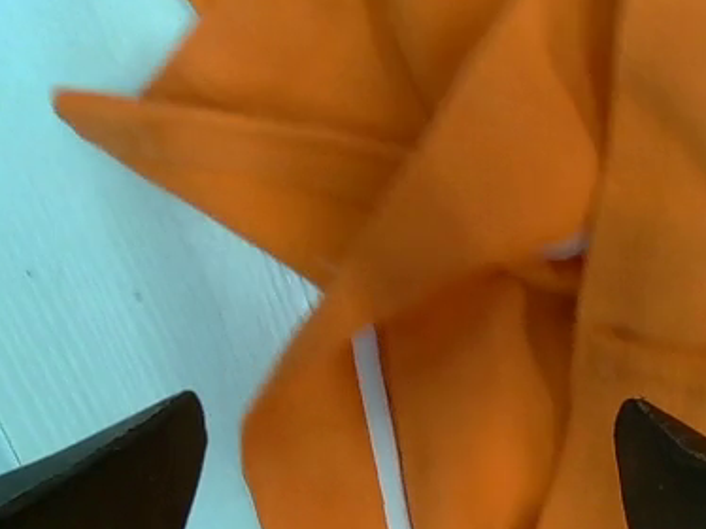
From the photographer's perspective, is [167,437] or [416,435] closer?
[167,437]

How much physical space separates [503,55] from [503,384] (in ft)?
0.315

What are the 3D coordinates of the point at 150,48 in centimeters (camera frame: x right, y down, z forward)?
(-6.0, -6.5, 23.8)

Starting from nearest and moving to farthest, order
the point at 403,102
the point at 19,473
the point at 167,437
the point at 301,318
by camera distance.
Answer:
the point at 19,473, the point at 167,437, the point at 403,102, the point at 301,318

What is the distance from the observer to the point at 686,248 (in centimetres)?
14.7

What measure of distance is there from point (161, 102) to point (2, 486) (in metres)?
0.149

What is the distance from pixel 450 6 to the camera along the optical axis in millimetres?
188

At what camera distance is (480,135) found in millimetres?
157

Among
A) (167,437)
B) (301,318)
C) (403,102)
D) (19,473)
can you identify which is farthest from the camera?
(301,318)

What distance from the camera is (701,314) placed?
14.8 cm

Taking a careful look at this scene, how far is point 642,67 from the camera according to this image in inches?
5.70

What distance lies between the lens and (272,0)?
214mm

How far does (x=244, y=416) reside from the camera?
0.247m

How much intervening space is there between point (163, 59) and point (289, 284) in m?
0.078

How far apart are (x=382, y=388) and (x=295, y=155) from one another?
0.244ft

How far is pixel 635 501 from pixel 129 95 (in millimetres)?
190

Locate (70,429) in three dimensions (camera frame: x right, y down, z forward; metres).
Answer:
(-0.098, 0.058, 0.266)

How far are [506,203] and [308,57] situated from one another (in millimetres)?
84

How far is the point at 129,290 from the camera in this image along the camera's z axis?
253 millimetres

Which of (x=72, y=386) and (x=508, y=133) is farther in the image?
(x=72, y=386)

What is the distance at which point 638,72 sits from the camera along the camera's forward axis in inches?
5.72

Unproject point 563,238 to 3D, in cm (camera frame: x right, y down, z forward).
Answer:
(4.6, -0.6, 16.0)
